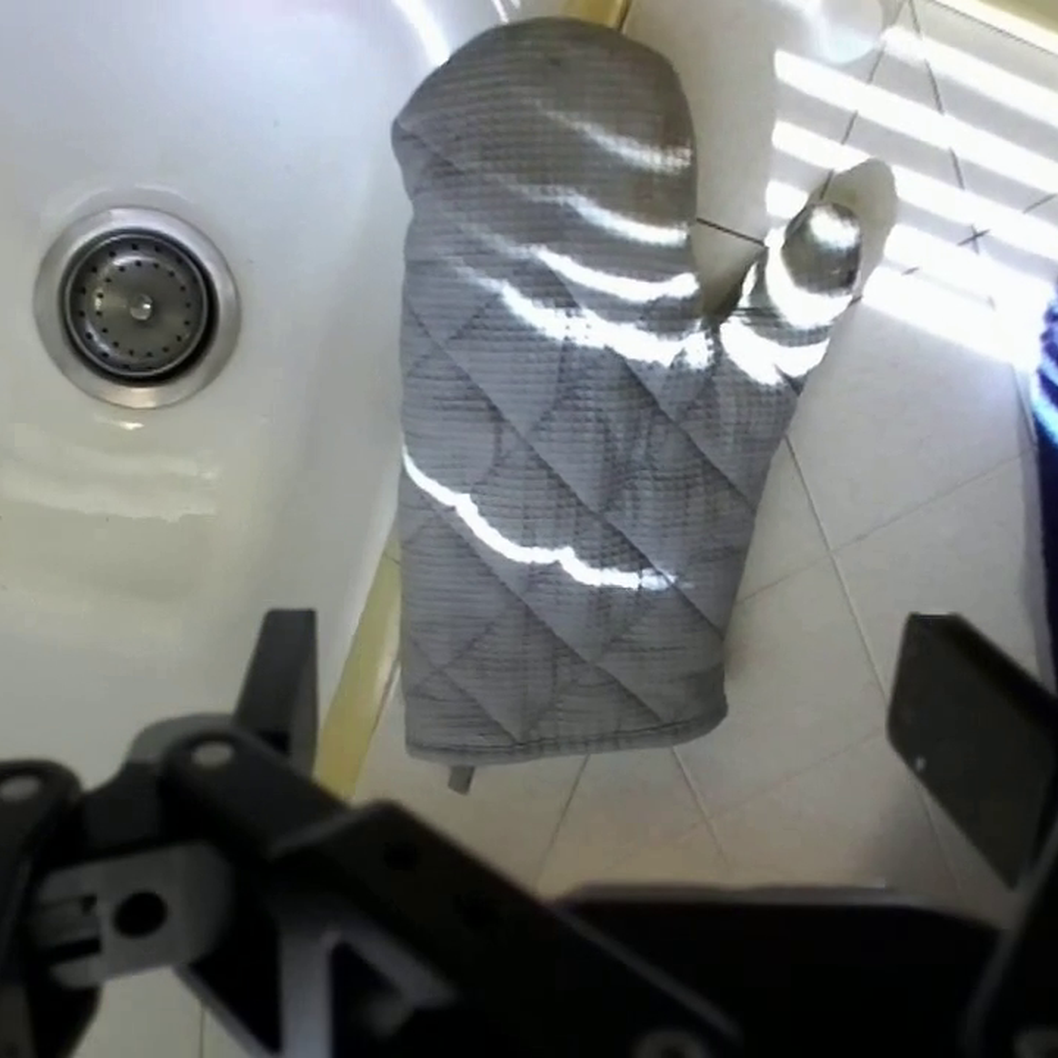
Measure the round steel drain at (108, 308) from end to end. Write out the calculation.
Physical size: about 11.3 cm
Edge pixels: (36, 308), (237, 308)
Size in pixels = 237 - 36 = 201 px
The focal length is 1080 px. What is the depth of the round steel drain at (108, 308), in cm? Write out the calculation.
Distance from the camera = focal length * physical size / size in pixels = 1080 * 11.3 / 201 = 60.7 cm
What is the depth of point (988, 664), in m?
0.139
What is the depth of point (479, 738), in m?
0.482
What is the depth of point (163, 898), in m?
0.114
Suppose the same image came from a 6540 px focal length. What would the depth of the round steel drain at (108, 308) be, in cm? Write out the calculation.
Distance from the camera = focal length * physical size / size in pixels = 6540 * 11.3 / 201 = 367.7 cm
